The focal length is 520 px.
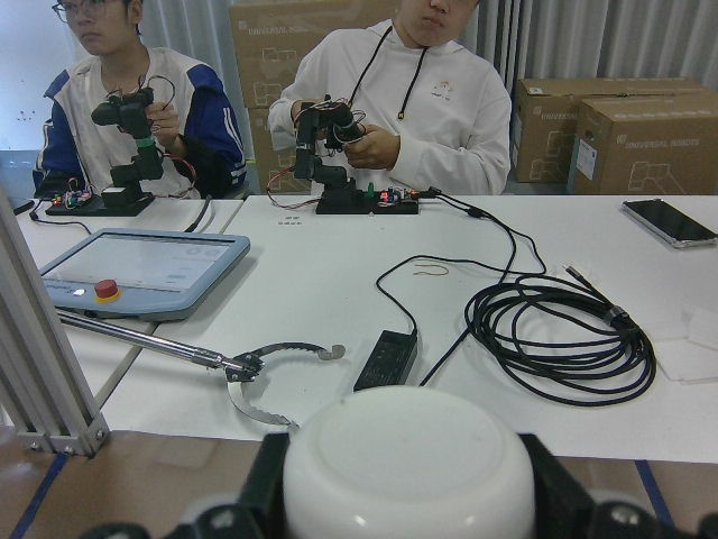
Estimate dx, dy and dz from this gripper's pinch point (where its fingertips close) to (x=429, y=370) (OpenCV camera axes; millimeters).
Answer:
(70, 63, 466)

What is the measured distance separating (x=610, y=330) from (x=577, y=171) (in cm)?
218.9

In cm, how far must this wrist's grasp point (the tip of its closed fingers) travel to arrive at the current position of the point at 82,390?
36.2

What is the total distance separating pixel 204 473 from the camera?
16.84 inches

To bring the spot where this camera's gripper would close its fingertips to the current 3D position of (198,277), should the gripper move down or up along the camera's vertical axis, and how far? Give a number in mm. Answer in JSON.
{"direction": "up", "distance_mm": 45}

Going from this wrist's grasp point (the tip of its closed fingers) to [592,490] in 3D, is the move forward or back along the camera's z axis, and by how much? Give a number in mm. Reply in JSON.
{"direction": "forward", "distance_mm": 238}

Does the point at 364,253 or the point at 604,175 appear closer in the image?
the point at 364,253

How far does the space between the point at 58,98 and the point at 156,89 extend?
0.871 feet

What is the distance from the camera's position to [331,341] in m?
0.681

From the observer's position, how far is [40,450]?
1.459ft

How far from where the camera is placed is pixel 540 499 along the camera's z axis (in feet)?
0.426

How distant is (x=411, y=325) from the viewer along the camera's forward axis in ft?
2.309

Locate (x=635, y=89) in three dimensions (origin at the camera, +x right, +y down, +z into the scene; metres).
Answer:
(1.401, -0.921, 2.659)

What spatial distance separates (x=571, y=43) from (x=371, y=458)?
10.586 ft

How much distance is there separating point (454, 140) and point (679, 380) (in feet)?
2.619

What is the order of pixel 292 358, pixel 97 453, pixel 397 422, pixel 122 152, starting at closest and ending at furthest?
pixel 397 422
pixel 97 453
pixel 292 358
pixel 122 152

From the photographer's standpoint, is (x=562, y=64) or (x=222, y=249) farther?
(x=562, y=64)

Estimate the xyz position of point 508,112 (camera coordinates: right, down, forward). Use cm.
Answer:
(36.7, -39.0, 130.0)

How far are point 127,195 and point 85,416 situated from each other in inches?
27.65

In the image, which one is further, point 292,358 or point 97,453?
point 292,358

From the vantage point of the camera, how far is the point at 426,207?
1011mm

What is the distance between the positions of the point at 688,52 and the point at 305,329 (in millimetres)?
3097

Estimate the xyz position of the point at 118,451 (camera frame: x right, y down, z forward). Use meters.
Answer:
(-0.209, 0.157, 0.447)

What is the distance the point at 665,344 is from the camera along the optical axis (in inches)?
25.37

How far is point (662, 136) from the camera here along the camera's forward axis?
2265 millimetres

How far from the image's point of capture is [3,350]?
15.16 inches

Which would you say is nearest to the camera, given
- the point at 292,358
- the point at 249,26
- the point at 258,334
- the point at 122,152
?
the point at 292,358
